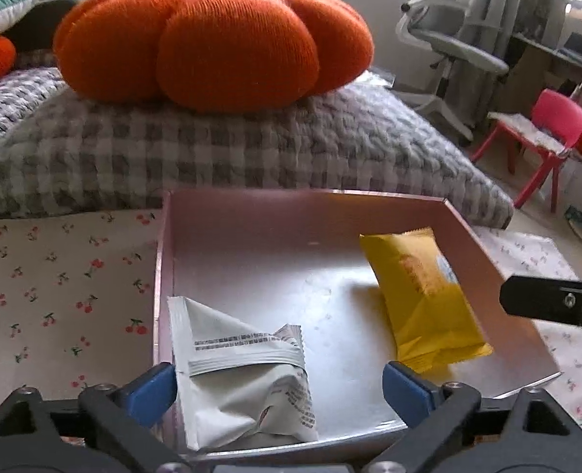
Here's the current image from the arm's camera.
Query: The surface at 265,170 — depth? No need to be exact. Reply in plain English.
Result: Estimated at 33 cm.
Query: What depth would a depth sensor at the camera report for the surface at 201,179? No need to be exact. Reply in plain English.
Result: Close to 31 cm.
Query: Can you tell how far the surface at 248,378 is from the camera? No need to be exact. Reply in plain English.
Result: 14 cm or so.
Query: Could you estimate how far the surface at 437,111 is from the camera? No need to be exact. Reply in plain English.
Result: Around 172 cm.
